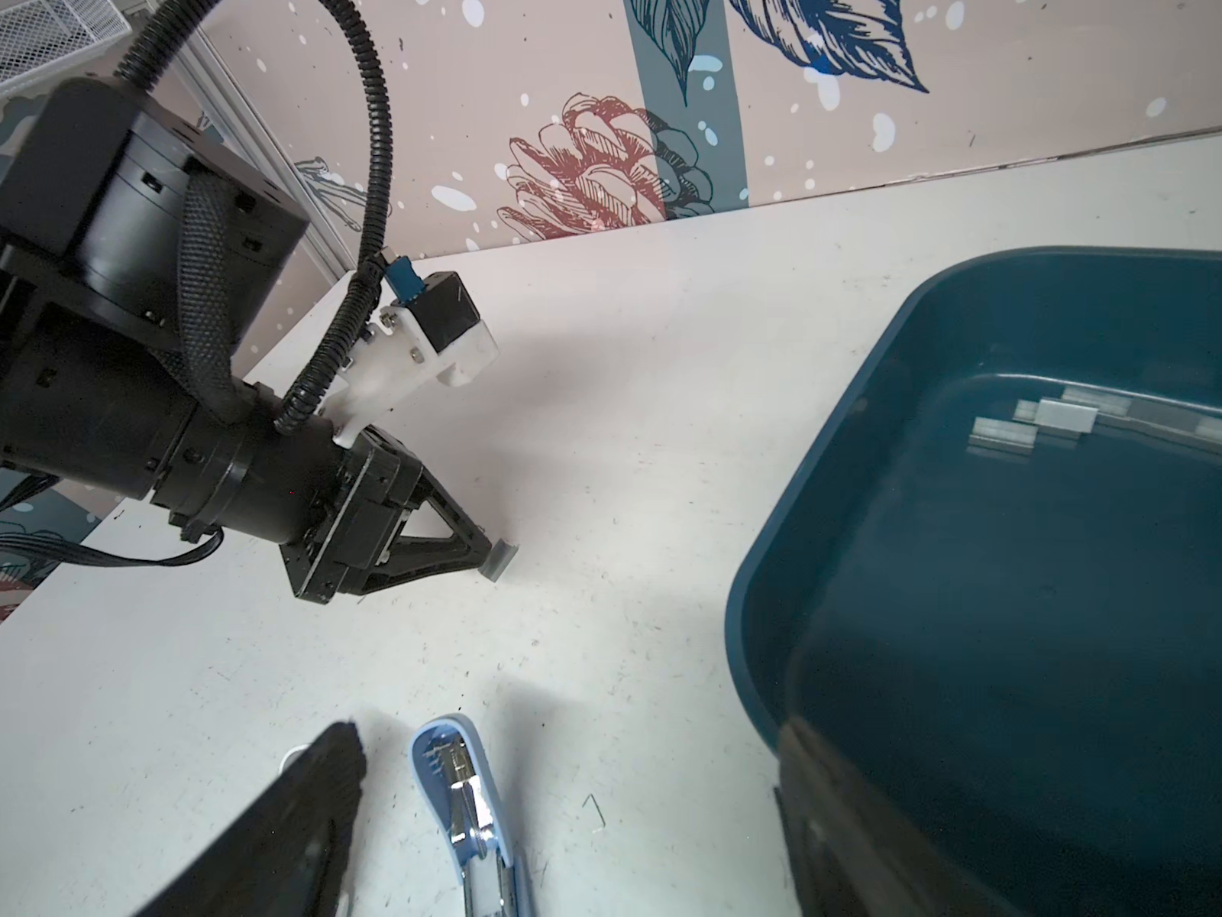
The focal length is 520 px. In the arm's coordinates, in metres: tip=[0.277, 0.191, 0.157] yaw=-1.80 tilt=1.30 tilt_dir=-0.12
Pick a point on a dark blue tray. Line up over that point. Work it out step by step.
Dark blue tray: at (1022, 622)
Going straight down, the gripper lands at: (708, 884)
Offset right in the picture ≈ 0.136 m
Offset up in the picture ≈ 0.067 m
Picture right, in the arm's axes = (cos(yaw), sin(yaw)) = (cos(-1.80), sin(-1.80)) = (-0.227, -0.974)
Picture up, in the arm's axes = (-sin(yaw), cos(yaw)) = (0.974, -0.227)
Move = offset right × picture right + offset up × picture up = 0.136 × (-0.227, -0.974) + 0.067 × (0.974, -0.227) = (0.034, -0.148) m
New position = tip + move = (0.277, 0.191) + (0.034, -0.148) = (0.311, 0.043) m
Length of the move = √(0.034² + (-0.148)²) = 0.152 m
Lined up before moving (within 0.02 m)? 0.152 ≥ 0.02, so no
